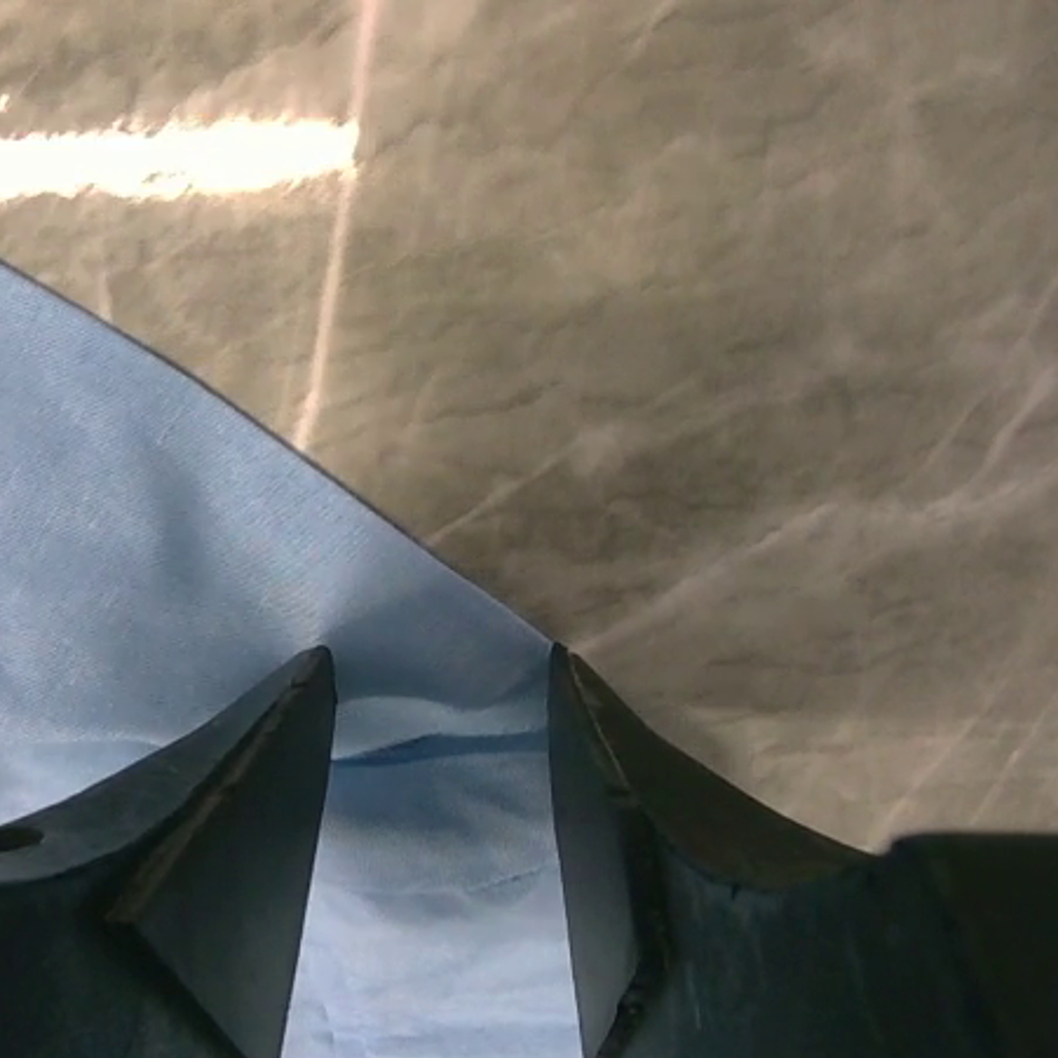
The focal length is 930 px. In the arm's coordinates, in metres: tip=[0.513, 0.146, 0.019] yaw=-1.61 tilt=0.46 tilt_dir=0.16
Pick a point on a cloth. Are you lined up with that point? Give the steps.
Cloth: pixel (5, 552)
Spot straight below the gripper: (437, 667)
Gap right in the picture: about -0.071 m
Gap up in the picture: about 0.017 m
Picture right, in the arm's axes = (cos(yaw), sin(yaw)) = (cos(-1.61), sin(-1.61)) = (-0.039, -0.999)
Picture up, in the arm's axes = (-sin(yaw), cos(yaw)) = (0.999, -0.039)
Move = gap right * picture right + gap up * picture up = -0.071 * (-0.039, -0.999) + 0.017 * (0.999, -0.039) = (0.020, 0.070) m
Goal = tip + move = (0.513, 0.146) + (0.020, 0.070) = (0.533, 0.216) m
Distance to move = sqrt(0.020^2 + 0.070^2) = 0.073 m
Lined up (within 0.02 m)? 0.073 >= 0.02, so no
